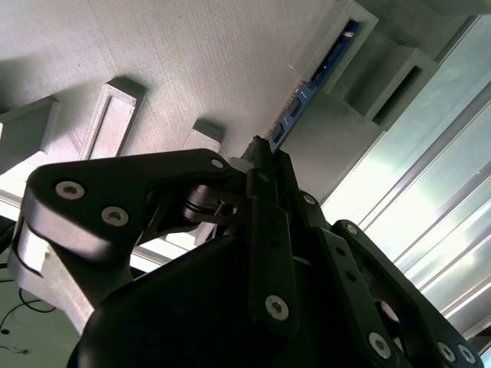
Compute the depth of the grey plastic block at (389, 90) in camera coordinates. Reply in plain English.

The grey plastic block at (389, 90) appears at a camera distance of 136 mm.

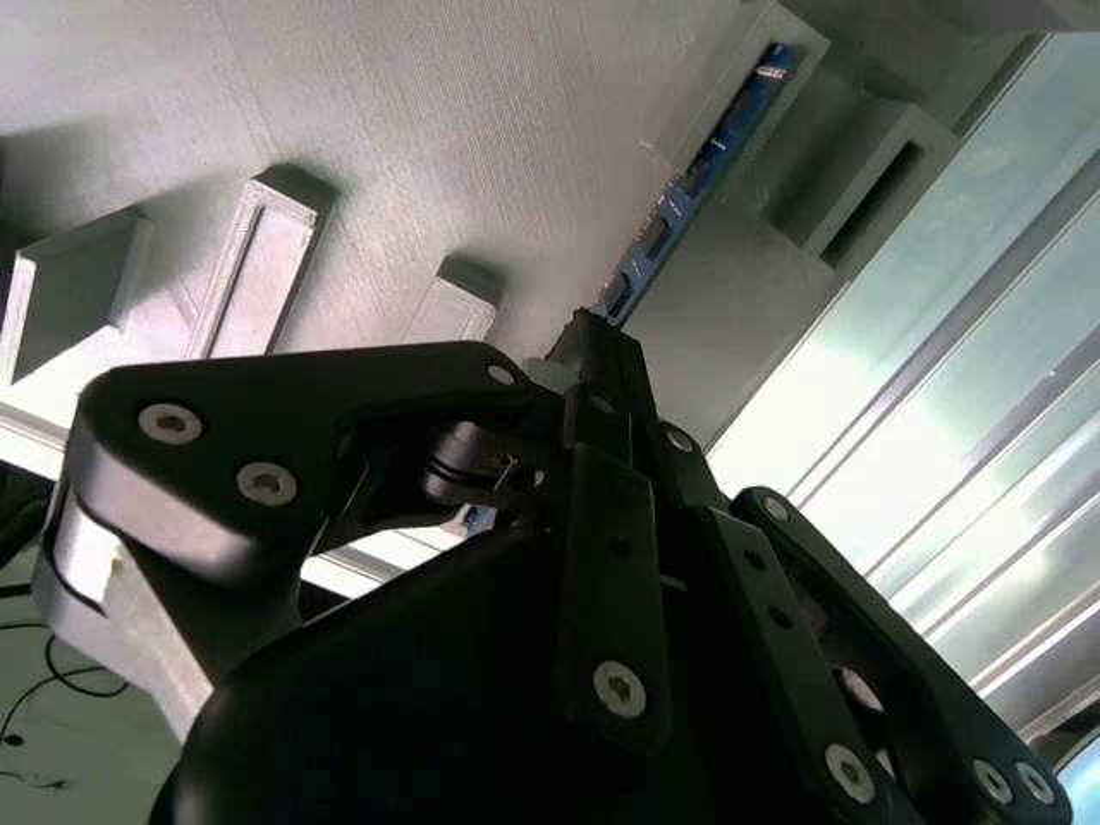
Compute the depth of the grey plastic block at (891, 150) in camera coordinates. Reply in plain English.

The grey plastic block at (891, 150) appears at a camera distance of 139 mm.

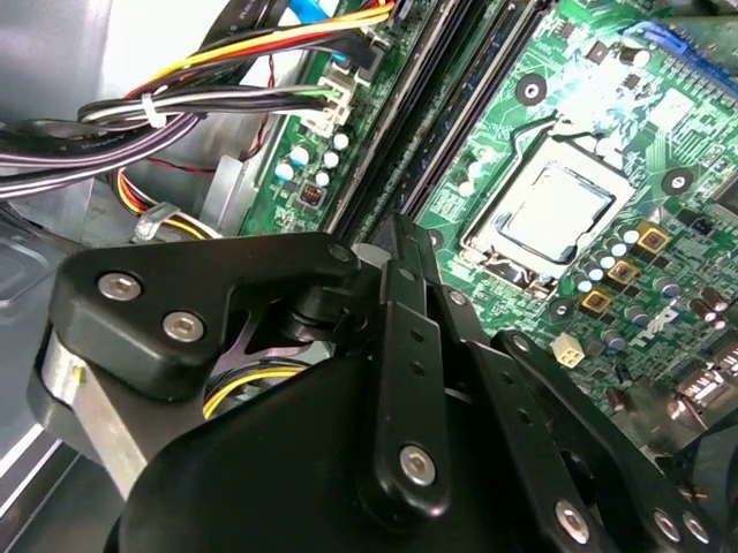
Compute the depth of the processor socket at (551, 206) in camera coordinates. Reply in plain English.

The processor socket at (551, 206) appears at a camera distance of 196 mm.

